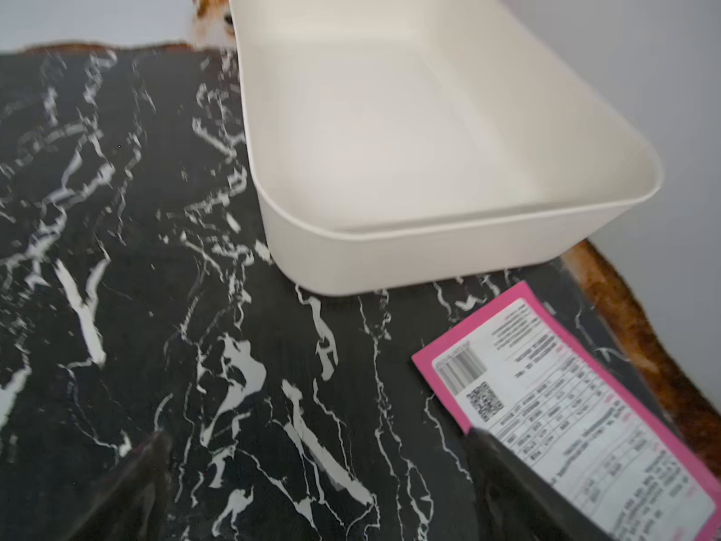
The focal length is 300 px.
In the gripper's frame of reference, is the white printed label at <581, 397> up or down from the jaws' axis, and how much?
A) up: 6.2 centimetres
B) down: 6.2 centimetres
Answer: B)
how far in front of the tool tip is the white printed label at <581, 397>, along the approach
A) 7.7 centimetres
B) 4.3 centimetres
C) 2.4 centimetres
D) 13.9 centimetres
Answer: A)
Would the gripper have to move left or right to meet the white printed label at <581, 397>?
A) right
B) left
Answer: A)
